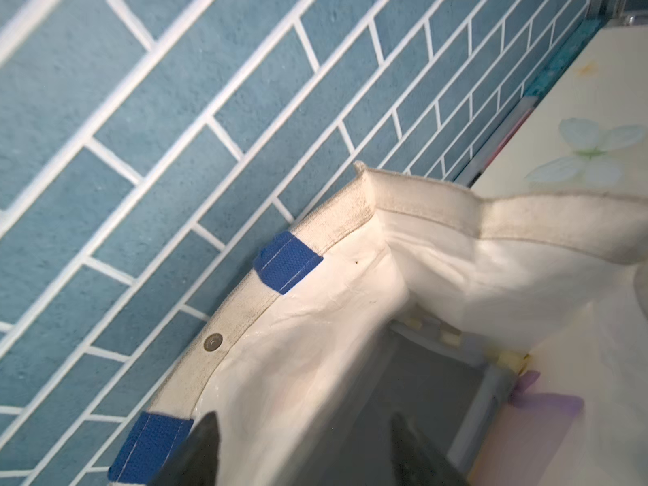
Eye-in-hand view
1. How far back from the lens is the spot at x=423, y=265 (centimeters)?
20.8 centimeters
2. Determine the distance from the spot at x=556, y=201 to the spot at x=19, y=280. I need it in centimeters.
29.5 centimeters
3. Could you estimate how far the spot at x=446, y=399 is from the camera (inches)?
9.6 inches
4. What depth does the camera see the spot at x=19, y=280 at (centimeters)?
15.6 centimeters
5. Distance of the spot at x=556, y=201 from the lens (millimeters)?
127 millimeters
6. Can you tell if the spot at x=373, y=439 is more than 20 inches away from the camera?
no
